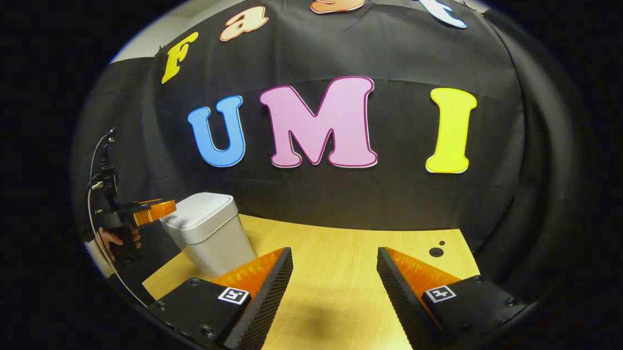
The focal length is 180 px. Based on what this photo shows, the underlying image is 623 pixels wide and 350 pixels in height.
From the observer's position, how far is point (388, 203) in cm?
63.2

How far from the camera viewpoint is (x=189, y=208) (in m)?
0.475

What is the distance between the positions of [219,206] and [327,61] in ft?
2.038

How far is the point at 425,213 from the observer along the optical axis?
593 mm

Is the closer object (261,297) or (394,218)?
(261,297)

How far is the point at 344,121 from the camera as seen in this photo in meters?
0.556

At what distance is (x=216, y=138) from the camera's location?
779 mm

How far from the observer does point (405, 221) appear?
2.086 feet

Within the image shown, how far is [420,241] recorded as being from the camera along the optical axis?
571 millimetres

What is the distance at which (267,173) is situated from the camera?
76.3 cm

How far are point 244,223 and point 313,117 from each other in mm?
690

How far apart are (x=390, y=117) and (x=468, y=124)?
0.287 meters

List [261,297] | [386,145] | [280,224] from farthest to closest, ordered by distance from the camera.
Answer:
[280,224] → [386,145] → [261,297]

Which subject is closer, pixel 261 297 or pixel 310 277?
pixel 261 297

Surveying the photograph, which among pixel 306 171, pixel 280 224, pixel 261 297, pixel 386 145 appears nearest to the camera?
pixel 261 297

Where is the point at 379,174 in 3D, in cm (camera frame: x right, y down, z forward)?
(23.9, -0.3, 59.7)

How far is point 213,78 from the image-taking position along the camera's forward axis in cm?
65.0

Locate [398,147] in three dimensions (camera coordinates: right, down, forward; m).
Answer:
(0.284, -0.104, 0.538)

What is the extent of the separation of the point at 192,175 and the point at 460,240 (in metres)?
1.350

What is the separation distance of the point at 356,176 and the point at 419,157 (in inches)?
9.35

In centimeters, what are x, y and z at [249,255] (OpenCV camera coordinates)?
(-23.2, 33.1, 57.5)

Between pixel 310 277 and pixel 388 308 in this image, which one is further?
pixel 310 277

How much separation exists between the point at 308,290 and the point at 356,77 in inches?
30.45
